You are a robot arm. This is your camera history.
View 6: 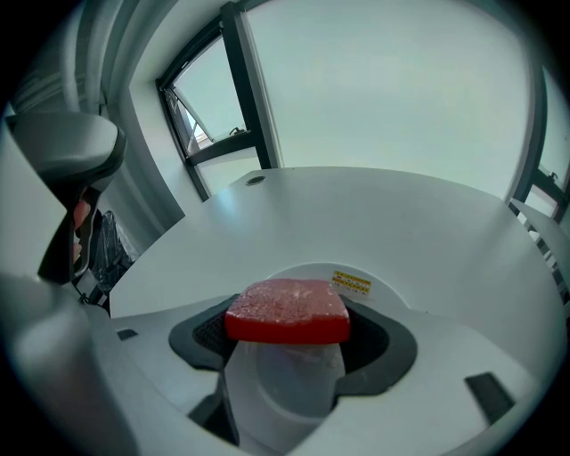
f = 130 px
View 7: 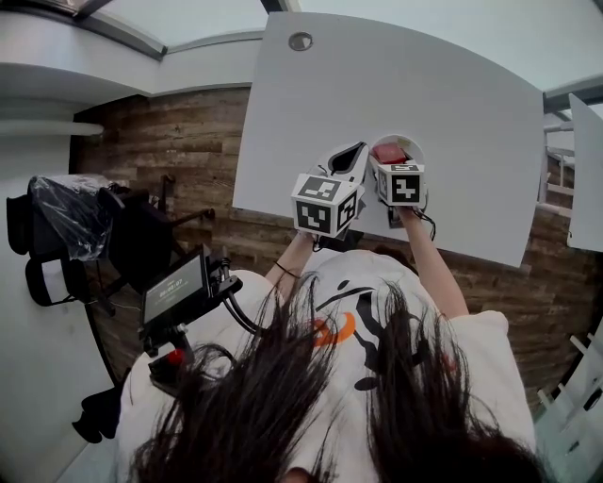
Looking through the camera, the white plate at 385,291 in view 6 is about 9.3 cm away.
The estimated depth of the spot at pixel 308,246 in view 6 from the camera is 16.3 cm.
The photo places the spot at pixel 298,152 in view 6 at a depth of 71.8 cm.
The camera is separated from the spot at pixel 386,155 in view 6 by 53.0 cm.
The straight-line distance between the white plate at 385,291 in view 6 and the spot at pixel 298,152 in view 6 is 79.4 cm.
